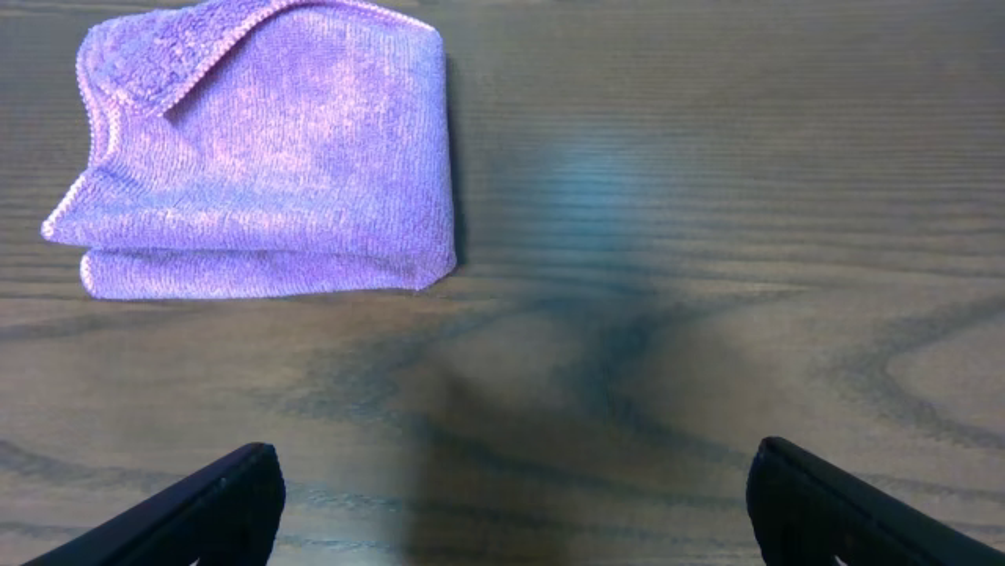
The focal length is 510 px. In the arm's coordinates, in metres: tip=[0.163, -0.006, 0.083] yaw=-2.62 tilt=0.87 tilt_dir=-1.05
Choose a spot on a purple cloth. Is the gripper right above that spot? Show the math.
Purple cloth: pixel (259, 189)
Going straight down, the gripper lands at: (501, 487)
Offset right in the picture ~ -0.095 m
Offset up in the picture ~ 0.104 m
Picture right, in the arm's axes = (cos(yaw), sin(yaw)) = (cos(-2.62), sin(-2.62)) = (-0.867, -0.498)
Picture up, in the arm's axes = (-sin(yaw), cos(yaw)) = (0.498, -0.867)
Move = offset right * picture right + offset up * picture up = -0.095 * (-0.867, -0.498) + 0.104 * (0.498, -0.867) = (0.134, -0.043) m
Goal = tip + move = (0.163, -0.006) + (0.134, -0.043) = (0.297, -0.049) m
Length of the move = sqrt(0.134**2 + (-0.043)**2) = 0.141 m
Lined up (within 0.02 m)? 0.141 >= 0.02, so no
